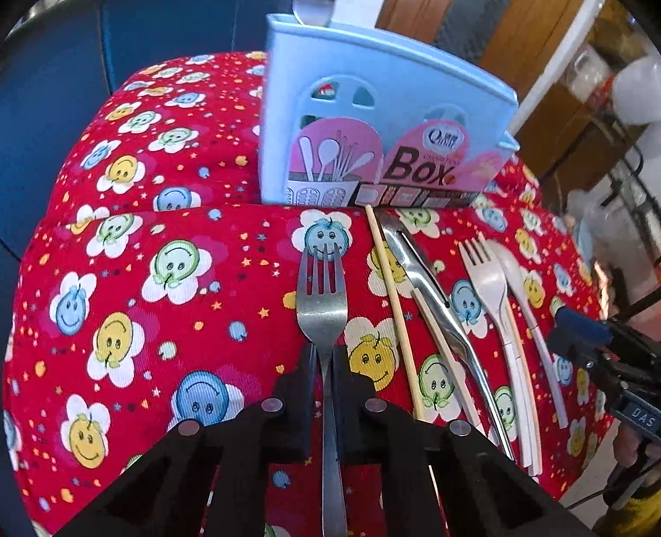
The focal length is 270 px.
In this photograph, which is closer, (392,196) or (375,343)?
(375,343)

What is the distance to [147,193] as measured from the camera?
15.7cm

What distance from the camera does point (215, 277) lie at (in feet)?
0.431

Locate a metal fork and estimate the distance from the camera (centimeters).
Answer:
(322, 298), 13.1 centimeters

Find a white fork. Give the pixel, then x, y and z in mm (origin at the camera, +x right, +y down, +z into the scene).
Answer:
[486,280], at (104, 7, 160)

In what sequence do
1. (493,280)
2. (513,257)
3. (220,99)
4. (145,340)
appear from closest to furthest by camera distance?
(145,340), (493,280), (513,257), (220,99)

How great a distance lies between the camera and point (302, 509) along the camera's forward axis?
86 millimetres

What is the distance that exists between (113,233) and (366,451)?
175mm

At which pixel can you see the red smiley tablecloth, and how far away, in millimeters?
(157, 289), 120 millimeters

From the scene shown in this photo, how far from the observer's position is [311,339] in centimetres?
12.3

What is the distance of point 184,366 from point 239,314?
0.038 metres

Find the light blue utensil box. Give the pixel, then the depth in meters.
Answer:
(376, 114), 0.120 meters

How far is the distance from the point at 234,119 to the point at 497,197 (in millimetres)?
283

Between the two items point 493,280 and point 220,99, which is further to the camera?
point 220,99

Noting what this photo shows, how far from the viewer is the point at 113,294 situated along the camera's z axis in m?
0.112

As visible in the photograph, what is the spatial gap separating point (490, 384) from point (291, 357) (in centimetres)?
12.0

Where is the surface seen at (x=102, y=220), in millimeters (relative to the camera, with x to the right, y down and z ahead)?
(-152, -35, 131)

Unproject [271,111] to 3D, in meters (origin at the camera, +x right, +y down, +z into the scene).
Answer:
(-0.029, -0.079, 0.117)

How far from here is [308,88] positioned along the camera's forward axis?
0.104m

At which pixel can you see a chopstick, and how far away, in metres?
(392, 298), 0.143 metres

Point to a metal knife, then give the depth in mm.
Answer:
(424, 285), 153 mm

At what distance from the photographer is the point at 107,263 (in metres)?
0.118

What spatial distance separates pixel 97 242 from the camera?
122mm
